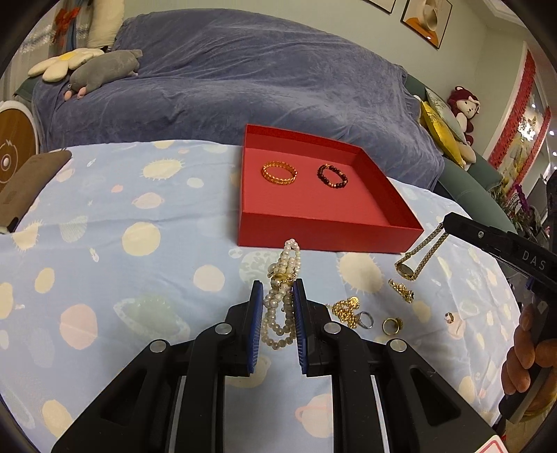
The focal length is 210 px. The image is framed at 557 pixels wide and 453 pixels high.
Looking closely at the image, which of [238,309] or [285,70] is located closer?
[238,309]

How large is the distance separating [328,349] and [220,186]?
0.264 metres

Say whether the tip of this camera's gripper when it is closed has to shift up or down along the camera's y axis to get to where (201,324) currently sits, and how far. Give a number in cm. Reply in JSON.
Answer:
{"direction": "down", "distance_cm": 4.1}

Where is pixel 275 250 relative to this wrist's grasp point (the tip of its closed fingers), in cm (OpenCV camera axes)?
(-0.4, -1.7, 10.4)

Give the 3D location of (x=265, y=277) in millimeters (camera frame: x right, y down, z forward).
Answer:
(-14, 42, 209)

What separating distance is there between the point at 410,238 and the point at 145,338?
0.323 meters

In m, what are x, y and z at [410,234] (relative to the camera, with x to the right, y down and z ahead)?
(0.173, 0.000, 0.249)

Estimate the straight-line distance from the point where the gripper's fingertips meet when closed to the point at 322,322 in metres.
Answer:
0.051

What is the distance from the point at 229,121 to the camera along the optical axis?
702 mm

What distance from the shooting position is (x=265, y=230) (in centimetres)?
21.3

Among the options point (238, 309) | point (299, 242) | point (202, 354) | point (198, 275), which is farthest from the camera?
point (299, 242)

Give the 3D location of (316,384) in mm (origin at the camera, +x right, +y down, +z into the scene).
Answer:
(31, 126, 147)

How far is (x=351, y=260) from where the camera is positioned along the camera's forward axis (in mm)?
255

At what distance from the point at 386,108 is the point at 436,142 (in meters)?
0.416

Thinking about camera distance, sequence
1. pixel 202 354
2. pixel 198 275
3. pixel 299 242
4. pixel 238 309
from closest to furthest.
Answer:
pixel 202 354
pixel 238 309
pixel 198 275
pixel 299 242

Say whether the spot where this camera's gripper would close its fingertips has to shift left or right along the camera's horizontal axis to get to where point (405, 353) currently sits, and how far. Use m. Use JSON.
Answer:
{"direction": "right", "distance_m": 0.043}

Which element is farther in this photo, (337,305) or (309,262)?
(309,262)

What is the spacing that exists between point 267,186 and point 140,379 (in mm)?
293

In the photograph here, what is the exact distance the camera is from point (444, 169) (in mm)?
1000

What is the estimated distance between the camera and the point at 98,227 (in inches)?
7.32

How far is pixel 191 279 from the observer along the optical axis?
186 mm

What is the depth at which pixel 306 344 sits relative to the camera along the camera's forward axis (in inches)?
2.79

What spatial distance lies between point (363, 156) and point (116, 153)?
1.564 feet

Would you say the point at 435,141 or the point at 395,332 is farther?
the point at 435,141

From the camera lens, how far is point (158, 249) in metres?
0.196

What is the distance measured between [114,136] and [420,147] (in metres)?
1.492

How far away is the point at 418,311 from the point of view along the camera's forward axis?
0.224 metres
